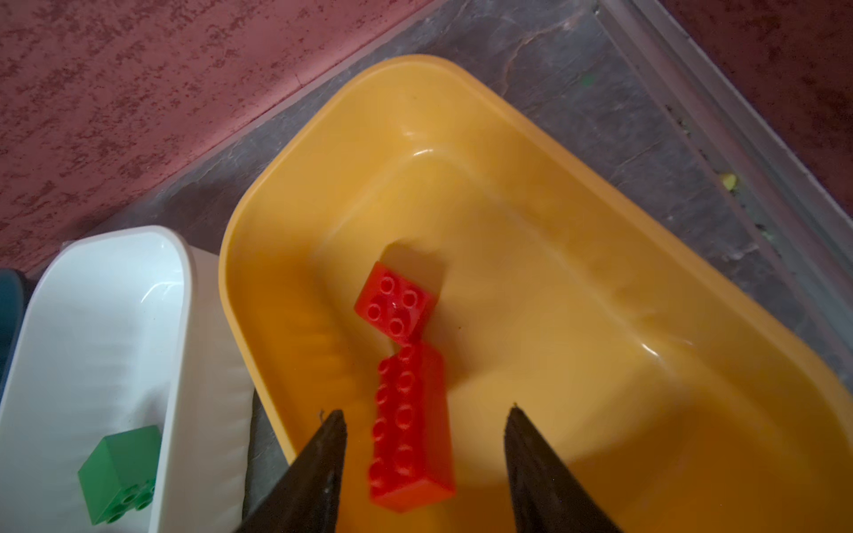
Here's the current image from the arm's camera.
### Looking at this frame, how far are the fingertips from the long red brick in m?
0.030 m

